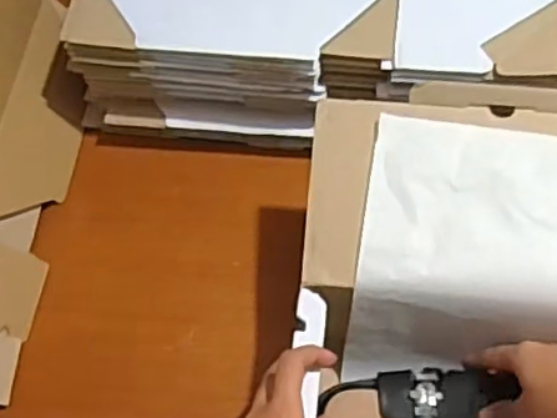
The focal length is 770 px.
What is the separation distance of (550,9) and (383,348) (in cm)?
31.3

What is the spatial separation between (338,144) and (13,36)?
34.9cm

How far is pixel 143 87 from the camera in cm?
70.3

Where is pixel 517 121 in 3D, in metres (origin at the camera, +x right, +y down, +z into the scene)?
(0.180, -0.065, 0.576)

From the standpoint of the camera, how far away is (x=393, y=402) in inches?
21.92

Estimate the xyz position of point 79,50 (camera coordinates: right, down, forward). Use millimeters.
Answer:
(-175, -139, 675)

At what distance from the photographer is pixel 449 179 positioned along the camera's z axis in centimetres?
56.2

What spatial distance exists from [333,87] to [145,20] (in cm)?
17.5

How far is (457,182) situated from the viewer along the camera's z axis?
56.2 cm

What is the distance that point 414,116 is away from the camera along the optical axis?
57.7 cm

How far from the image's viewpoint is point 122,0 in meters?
0.678

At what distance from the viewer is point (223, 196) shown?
720 mm

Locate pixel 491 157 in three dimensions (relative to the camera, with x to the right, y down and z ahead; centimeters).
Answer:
(15.7, -3.8, 56.5)

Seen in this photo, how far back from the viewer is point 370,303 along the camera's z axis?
55.5cm

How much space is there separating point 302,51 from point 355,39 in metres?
0.047

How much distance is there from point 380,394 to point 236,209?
9.15 inches

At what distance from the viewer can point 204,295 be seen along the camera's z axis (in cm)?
67.2
